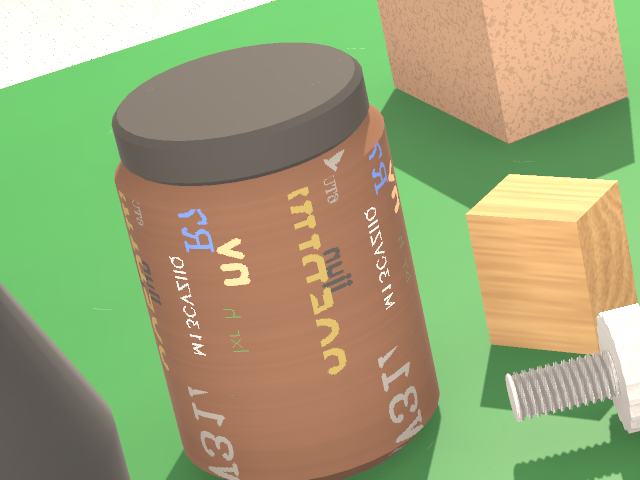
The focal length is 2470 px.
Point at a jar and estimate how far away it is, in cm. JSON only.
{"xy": [275, 263], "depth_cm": 73.8}
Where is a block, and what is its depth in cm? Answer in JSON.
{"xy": [551, 260], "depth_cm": 80.9}
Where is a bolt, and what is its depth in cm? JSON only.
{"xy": [588, 374], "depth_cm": 75.7}
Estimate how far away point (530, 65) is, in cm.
98.6
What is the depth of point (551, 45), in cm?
98.7
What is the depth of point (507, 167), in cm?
97.2
